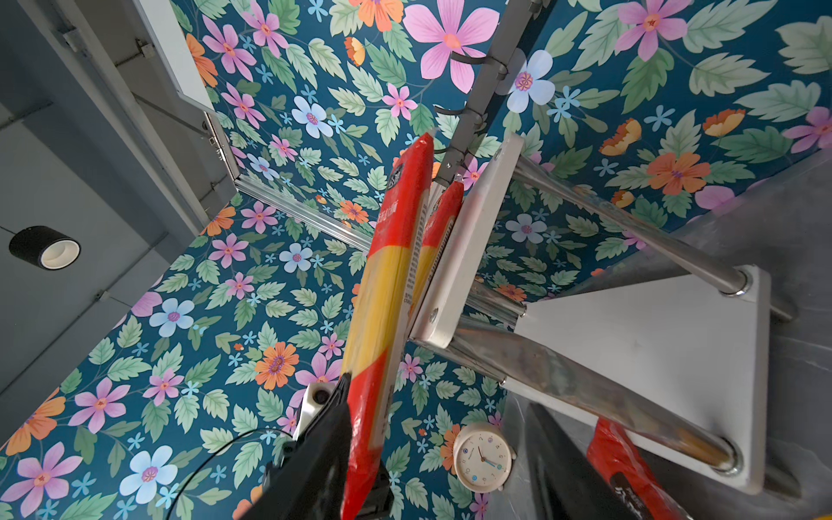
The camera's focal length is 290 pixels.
What lateral offset separates the red bag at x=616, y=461 from the gripper's fingertips? Roughly is fine.
Right 21 cm

how much further does the gripper need to advance to be level with the red bag
Roughly is fine.
13 cm

What's the gripper-frame vertical offset between the gripper's line and the red bag? Roughly is fine.
Down 26 cm

